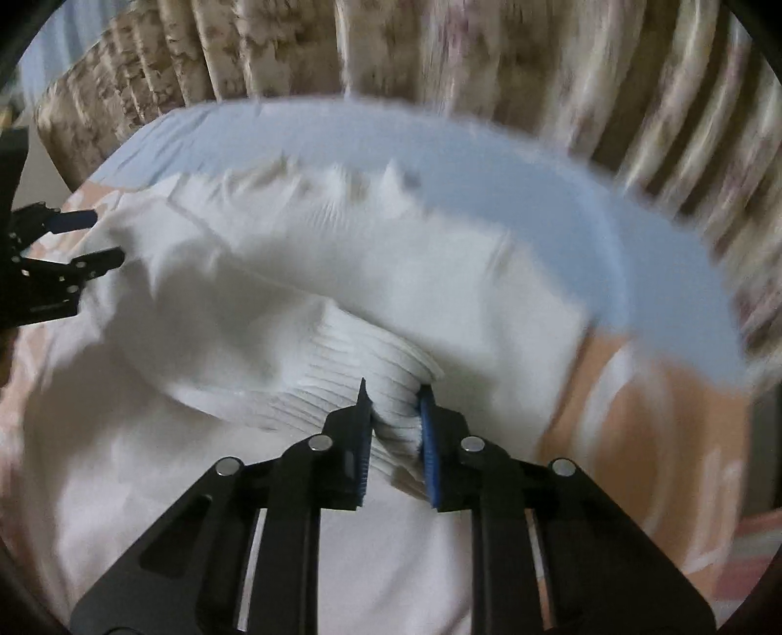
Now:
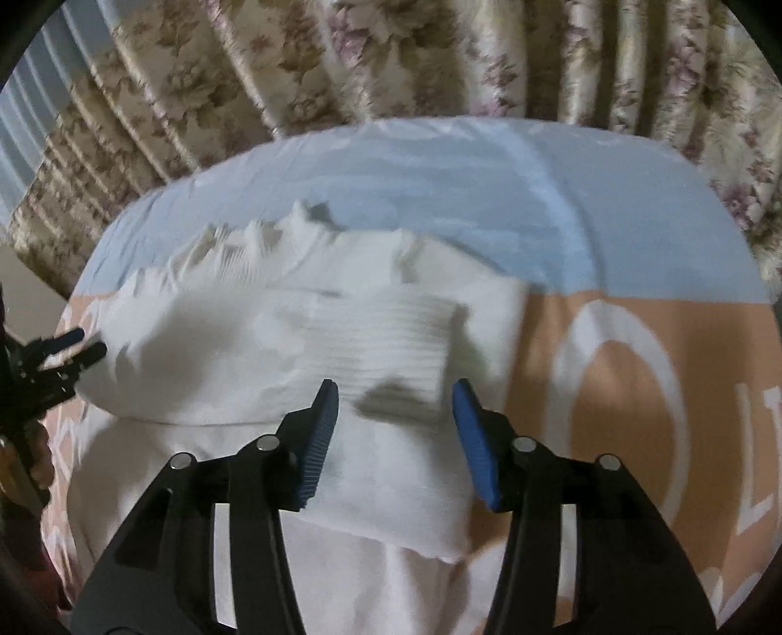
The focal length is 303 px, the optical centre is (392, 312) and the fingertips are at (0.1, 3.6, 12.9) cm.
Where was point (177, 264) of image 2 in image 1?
[235, 179]
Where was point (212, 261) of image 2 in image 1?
[282, 190]
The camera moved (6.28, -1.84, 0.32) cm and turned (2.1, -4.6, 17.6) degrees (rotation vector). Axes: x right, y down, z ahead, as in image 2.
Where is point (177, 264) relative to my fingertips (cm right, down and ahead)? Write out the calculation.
Same point in image 1: (235, 179)
Lens distortion: too large to triangulate
Estimated depth ≈ 25.0 cm
Right of the camera ≈ -22.1 cm
Down from the camera ≈ -5.0 cm
From the fingertips = (right, down, depth) - fingertips = (-22.1, -5.0, 25.0) - (0.1, 3.6, 12.9) = (-22.2, -8.6, 12.1) cm
Between the fingers? no
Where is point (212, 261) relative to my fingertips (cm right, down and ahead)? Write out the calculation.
Same point in image 1: (282, 190)
Lens distortion: too large to triangulate
Estimated depth ≈ 23.8 cm
Right of the camera ≈ -16.4 cm
Down from the camera ≈ -4.6 cm
From the fingertips = (right, down, depth) - fingertips = (-16.4, -4.6, 23.8) - (0.1, 3.6, 12.9) = (-16.5, -8.2, 10.9) cm
Between the fingers? no
